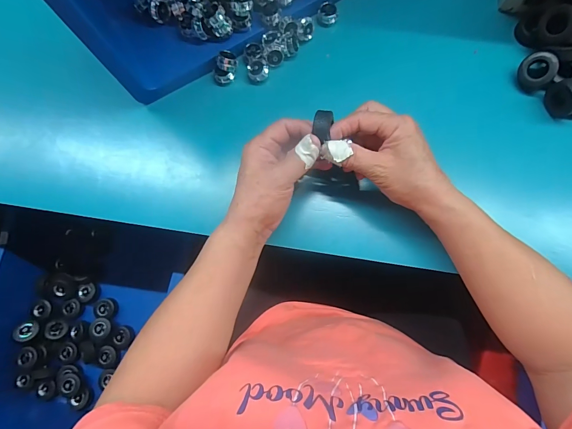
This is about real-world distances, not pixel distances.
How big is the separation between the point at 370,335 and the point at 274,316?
16.4 cm

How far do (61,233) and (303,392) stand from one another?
1.913 ft

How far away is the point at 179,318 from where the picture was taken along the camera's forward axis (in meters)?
0.302

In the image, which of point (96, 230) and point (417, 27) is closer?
point (417, 27)

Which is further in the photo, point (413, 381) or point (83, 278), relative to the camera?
point (83, 278)

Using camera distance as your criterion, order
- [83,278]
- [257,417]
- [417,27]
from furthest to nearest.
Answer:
[83,278], [417,27], [257,417]

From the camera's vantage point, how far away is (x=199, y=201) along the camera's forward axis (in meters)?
0.371

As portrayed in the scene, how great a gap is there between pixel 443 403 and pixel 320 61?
0.384m

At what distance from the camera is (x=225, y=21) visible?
0.387 metres

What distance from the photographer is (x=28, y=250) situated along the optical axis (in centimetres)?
57.8

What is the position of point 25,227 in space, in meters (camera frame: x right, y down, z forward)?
(-0.431, 0.023, 0.570)

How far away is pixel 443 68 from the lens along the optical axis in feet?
1.317

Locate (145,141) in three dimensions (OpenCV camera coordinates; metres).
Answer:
(-0.164, -0.086, 0.397)

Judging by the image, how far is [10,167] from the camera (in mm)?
396

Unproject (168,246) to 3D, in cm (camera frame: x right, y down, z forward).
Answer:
(-21.7, 6.1, 62.5)

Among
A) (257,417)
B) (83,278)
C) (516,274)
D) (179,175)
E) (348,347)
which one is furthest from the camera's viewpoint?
(83,278)

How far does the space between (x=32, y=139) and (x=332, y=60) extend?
372 millimetres

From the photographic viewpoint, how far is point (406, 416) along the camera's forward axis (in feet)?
0.674

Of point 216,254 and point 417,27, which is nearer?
point 216,254

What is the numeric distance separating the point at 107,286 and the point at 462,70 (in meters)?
0.659

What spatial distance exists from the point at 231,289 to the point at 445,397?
19.8 cm

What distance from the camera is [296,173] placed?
30.5 centimetres

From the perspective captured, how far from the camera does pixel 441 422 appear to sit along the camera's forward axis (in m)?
0.199
